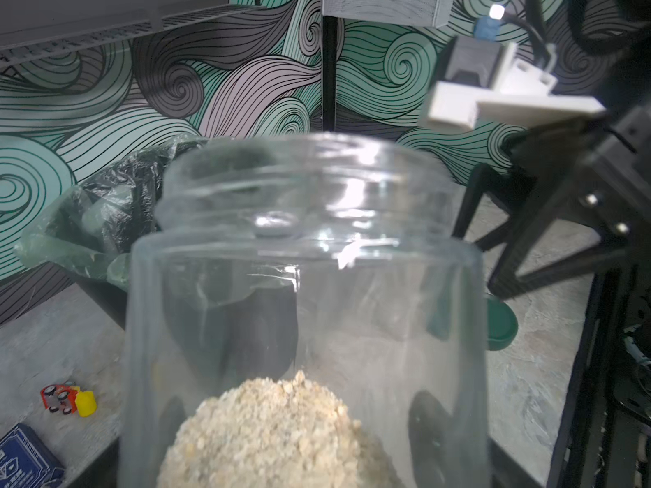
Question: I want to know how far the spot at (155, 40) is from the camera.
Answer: 467 mm

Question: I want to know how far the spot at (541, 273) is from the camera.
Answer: 173 mm

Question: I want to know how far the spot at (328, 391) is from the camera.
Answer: 64 mm

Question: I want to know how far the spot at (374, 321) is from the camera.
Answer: 65 mm

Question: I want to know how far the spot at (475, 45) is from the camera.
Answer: 170 mm

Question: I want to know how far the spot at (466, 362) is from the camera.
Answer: 70 mm

